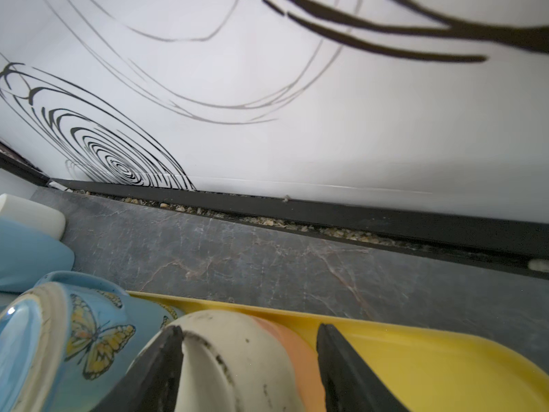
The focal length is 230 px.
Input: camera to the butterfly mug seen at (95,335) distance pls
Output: 11.3 centimetres
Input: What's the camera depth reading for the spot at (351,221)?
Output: 21.1 centimetres
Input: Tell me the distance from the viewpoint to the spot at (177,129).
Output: 21.8 centimetres
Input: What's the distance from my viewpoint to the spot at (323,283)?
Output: 18.0 centimetres
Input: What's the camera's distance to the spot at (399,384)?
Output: 13.7 centimetres
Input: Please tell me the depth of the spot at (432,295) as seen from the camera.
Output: 15.4 centimetres
